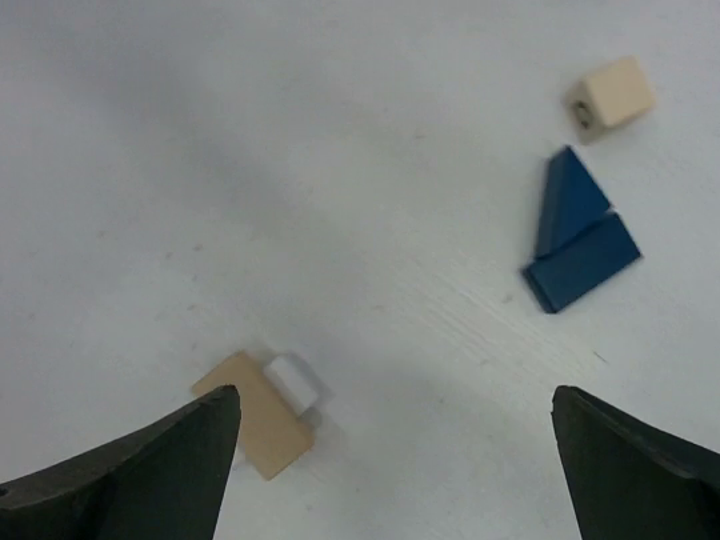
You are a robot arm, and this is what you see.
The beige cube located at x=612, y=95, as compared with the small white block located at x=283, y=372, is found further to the right in the image.
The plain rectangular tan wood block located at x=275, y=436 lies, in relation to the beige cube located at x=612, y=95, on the left side of it in the image.
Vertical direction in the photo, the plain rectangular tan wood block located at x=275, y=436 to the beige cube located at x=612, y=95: up.
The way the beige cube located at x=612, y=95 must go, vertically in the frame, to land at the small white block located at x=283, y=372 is down.
